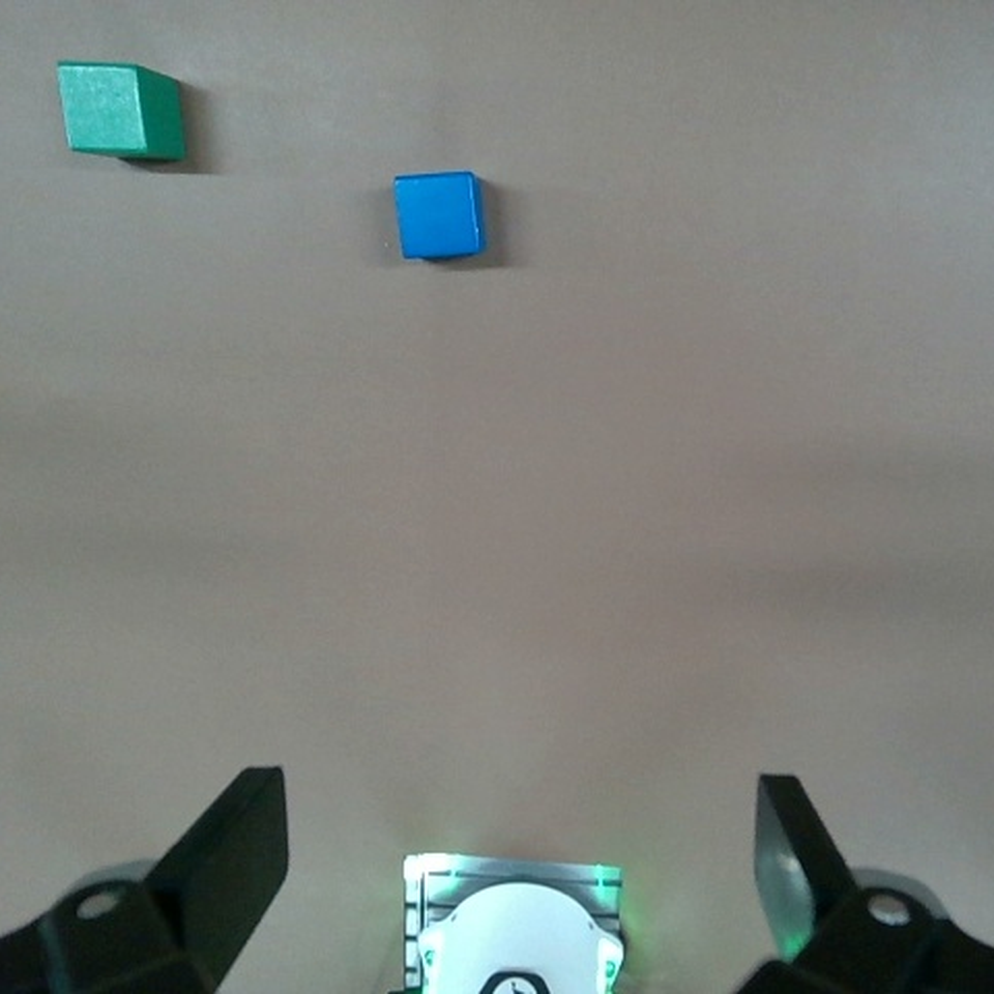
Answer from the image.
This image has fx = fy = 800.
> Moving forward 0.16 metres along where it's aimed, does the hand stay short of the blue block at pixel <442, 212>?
Yes
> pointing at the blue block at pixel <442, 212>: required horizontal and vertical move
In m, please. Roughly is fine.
Adjust 0.07 metres left and 0.20 metres up.
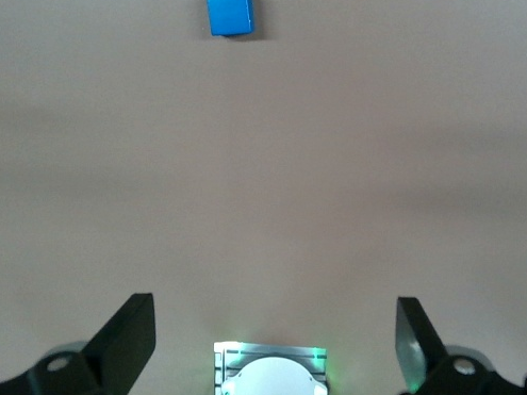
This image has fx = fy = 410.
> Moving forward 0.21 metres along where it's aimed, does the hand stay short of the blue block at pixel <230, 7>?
Yes
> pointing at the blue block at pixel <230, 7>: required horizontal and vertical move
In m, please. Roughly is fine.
Adjust 0.08 metres left and 0.20 metres up.
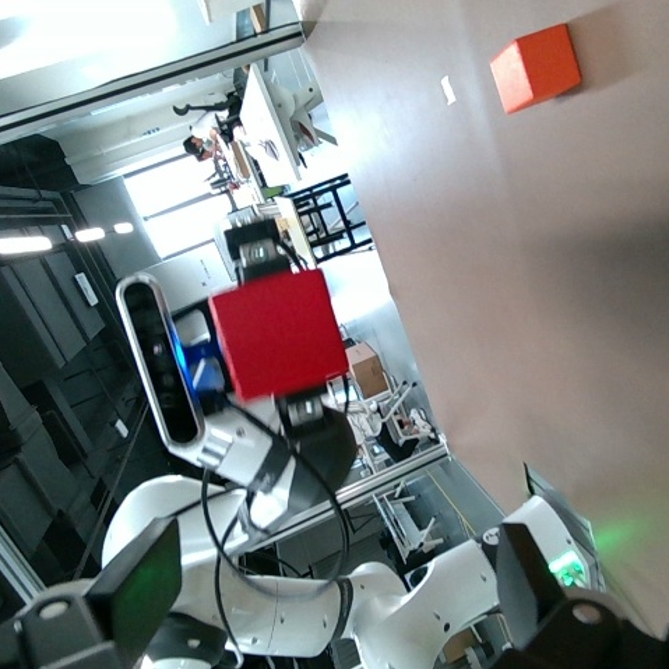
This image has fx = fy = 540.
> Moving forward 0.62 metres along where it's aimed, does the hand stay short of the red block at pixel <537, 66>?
No
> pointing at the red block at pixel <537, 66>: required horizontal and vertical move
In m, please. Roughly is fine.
Adjust 0.14 metres right and 0.25 metres up.
